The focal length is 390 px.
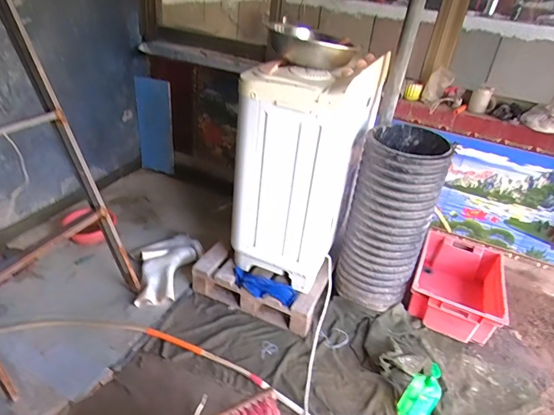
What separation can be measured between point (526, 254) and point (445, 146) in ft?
2.350

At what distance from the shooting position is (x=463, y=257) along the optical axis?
1933 mm

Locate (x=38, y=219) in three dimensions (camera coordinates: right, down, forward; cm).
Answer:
(-125.8, 6.5, 208.2)

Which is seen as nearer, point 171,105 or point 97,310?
point 97,310

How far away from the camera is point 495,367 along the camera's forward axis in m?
1.546

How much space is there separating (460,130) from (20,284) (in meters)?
2.067

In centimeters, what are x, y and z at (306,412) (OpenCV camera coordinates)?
(10.1, 69.7, 133.8)

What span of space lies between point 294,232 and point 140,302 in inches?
28.55

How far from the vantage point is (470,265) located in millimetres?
1943

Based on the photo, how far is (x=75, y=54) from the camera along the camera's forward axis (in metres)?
1.987

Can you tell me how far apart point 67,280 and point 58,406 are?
0.631 metres

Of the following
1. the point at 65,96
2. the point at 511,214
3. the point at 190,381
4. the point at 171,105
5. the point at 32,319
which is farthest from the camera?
the point at 171,105

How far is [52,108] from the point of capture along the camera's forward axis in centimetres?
139.2

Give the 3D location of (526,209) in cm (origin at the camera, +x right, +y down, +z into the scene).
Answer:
(110.9, 0.8, 175.3)

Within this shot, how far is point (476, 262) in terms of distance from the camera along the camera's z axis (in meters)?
1.919

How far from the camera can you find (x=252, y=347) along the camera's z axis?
157.5 centimetres

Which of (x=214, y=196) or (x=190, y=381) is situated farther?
(x=214, y=196)

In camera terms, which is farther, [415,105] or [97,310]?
[415,105]

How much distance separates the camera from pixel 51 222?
212.7 cm

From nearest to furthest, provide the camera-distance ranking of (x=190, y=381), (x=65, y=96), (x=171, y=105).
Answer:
1. (x=190, y=381)
2. (x=65, y=96)
3. (x=171, y=105)

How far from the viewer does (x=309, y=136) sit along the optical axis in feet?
4.381

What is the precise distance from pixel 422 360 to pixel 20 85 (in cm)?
206.7

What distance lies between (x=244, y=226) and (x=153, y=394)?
0.686 metres
